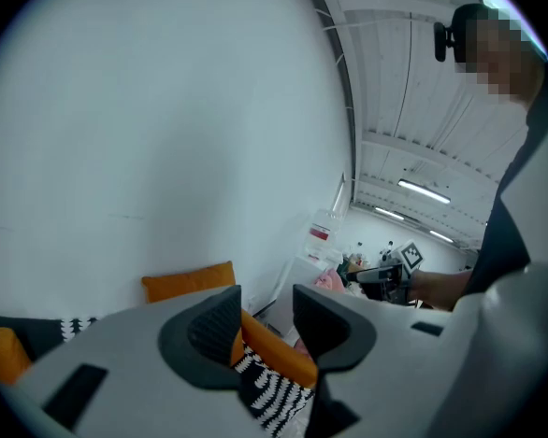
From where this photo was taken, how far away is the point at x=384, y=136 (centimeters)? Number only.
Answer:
174.3
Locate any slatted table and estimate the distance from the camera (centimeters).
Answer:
Can't see any slatted table
